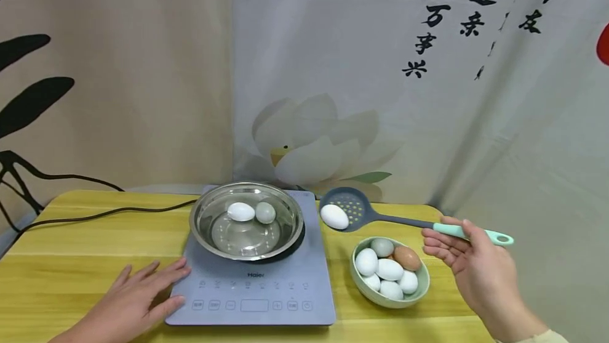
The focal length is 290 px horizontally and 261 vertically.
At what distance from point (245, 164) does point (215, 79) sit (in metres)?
0.238

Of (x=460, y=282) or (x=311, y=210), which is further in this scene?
(x=311, y=210)

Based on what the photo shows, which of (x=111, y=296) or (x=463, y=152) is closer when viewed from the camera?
(x=111, y=296)

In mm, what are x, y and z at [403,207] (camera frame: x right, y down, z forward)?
(283, 114, 864)

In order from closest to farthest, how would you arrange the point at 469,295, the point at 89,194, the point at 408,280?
the point at 469,295 → the point at 408,280 → the point at 89,194

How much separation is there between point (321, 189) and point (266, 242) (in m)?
0.262

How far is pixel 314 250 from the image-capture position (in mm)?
621

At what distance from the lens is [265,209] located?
2.083ft

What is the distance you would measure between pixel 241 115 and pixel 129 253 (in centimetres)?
37.9

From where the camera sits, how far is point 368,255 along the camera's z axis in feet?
1.967

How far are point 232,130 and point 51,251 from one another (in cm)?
43.0

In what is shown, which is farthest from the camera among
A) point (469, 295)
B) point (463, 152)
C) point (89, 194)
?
point (463, 152)

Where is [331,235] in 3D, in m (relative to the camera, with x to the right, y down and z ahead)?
(0.064, 0.170, 0.727)

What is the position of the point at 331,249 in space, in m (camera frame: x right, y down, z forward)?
(0.061, 0.196, 0.688)

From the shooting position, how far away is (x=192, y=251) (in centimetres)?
56.7

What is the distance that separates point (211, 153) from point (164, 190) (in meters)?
0.173

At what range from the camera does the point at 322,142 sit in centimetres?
69.9

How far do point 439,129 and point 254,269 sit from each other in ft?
1.772

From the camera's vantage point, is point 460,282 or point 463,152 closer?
point 460,282

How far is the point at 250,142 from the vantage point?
66.0 cm

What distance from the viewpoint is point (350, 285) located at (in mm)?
628

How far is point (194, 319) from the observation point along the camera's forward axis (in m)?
0.474

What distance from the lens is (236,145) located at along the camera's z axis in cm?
66.1
